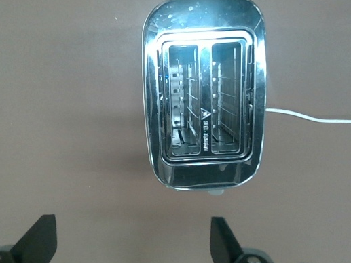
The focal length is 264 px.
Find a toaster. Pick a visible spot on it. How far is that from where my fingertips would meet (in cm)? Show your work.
Where the fingertips would meet: pixel (135, 223), depth ≈ 16.4 cm
Toaster: pixel (206, 93), depth ≈ 33.7 cm
Ahead = object depth - fingertip depth = 33.7 - 16.4 = 17.3 cm
Right of the fingertips ≈ 7.9 cm
Down from the fingertips ≈ -10.3 cm
Distance = √(ahead² + right² + down²) = √(17.3² + 7.9² + (-10.3)²) = 21.6 cm
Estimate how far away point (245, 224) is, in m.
0.568
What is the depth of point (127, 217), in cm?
56.9
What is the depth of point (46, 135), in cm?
53.5
